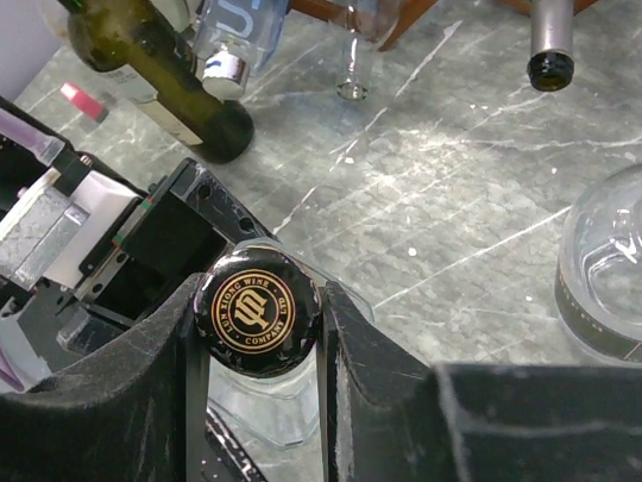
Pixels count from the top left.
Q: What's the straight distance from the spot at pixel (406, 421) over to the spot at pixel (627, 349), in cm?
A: 31.1 cm.
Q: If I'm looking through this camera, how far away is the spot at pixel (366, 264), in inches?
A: 18.1 in.
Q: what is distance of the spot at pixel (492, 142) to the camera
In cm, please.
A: 45.5 cm.
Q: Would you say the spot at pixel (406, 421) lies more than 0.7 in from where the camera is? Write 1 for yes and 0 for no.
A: 1
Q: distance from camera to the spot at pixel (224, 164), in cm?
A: 55.4 cm.
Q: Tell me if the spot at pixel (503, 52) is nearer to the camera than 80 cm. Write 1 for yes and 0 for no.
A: 1
